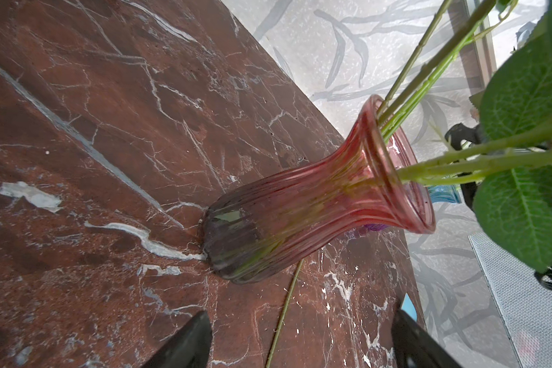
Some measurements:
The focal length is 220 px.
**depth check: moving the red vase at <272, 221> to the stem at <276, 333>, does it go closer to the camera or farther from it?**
farther

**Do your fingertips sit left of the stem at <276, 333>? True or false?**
False

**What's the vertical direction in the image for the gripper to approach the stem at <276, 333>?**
down

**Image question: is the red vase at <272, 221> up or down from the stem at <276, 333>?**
up

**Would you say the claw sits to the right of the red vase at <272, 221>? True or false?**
True

